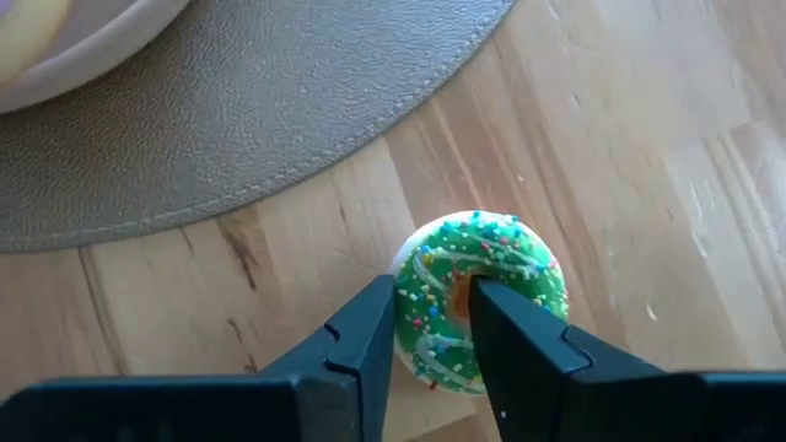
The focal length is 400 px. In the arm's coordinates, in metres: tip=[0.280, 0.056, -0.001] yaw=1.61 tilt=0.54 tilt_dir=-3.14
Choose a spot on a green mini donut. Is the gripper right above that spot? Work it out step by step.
Green mini donut: pixel (473, 243)
Spot straight below the gripper: (438, 291)
Error right in the picture ≈ 0.007 m
Error up in the picture ≈ 0.012 m
Picture right, in the arm's axes = (cos(yaw), sin(yaw)) = (cos(1.61), sin(1.61)) = (-0.039, 0.999)
Picture up, in the arm's axes = (-sin(yaw), cos(yaw)) = (-0.999, -0.039)
Move = error right · picture right + error up · picture up = 0.007 · (-0.039, 0.999) + 0.012 · (-0.999, -0.039) = (-0.012, 0.007) m
Goal = tip + move = (0.280, 0.056) + (-0.012, 0.007) = (0.268, 0.063) m
Length of the move = √((-0.012)² + 0.007²) = 0.014 m
Lined up (within 0.02 m)? 0.014 < 0.02, so yes
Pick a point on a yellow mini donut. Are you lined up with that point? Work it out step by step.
Yellow mini donut: pixel (26, 28)
Spot straight below the gripper: (438, 291)
Error right in the picture ≈ -0.088 m
Error up in the picture ≈ 0.051 m
Picture right, in the arm's axes = (cos(yaw), sin(yaw)) = (cos(1.61), sin(1.61)) = (-0.039, 0.999)
Picture up, in the arm's axes = (-sin(yaw), cos(yaw)) = (-0.999, -0.039)
Move = error right · picture right + error up · picture up = -0.088 · (-0.039, 0.999) + 0.051 · (-0.999, -0.039) = (-0.048, -0.090) m
Goal = tip + move = (0.280, 0.056) + (-0.048, -0.090) = (0.232, -0.034) m
Length of the move = √((-0.048)² + (-0.090)²) = 0.102 m
Lined up (within 0.02 m)? 0.102 ≥ 0.02, so no
